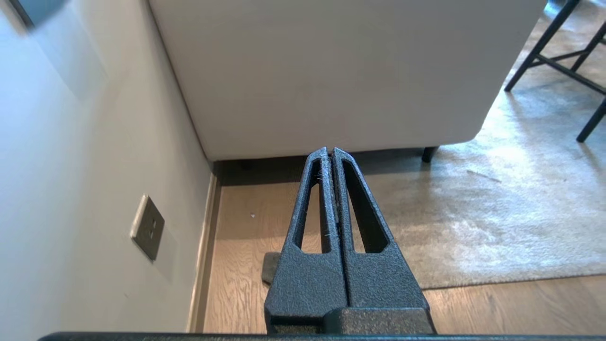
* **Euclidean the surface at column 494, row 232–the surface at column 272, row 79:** 785 millimeters
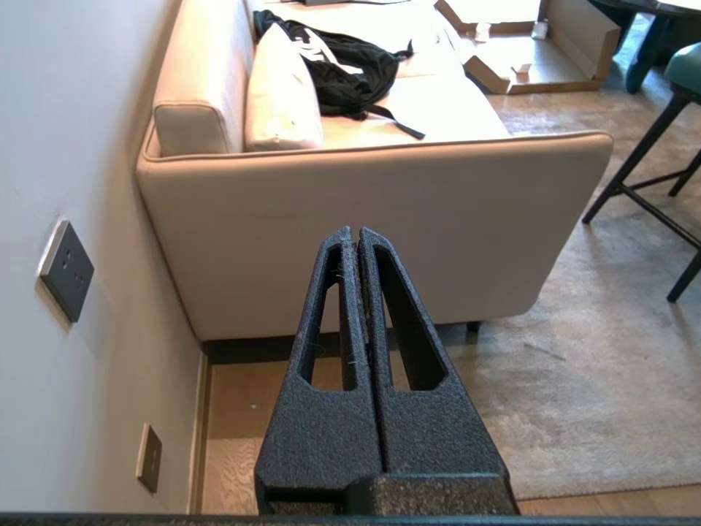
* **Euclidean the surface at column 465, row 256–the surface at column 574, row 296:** 633 millimeters
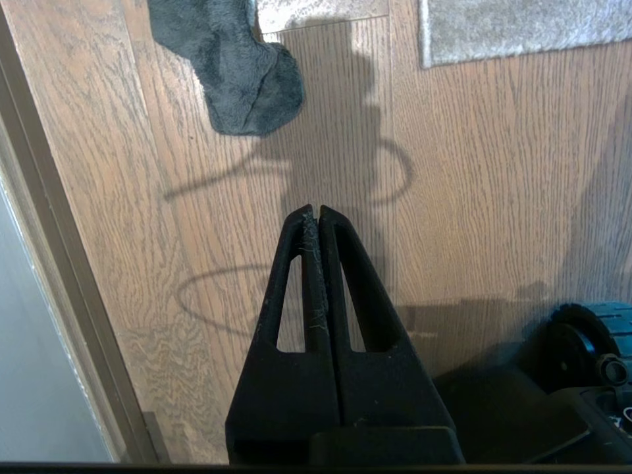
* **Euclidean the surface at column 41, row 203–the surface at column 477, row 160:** 467 millimeters
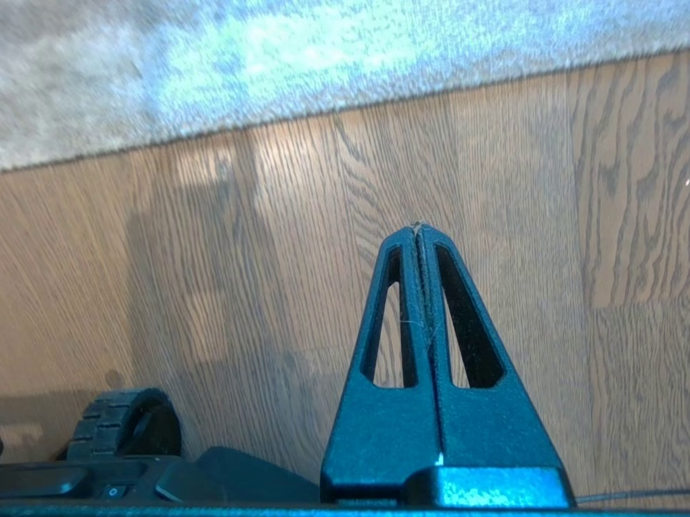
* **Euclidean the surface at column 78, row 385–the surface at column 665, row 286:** 735 millimeters
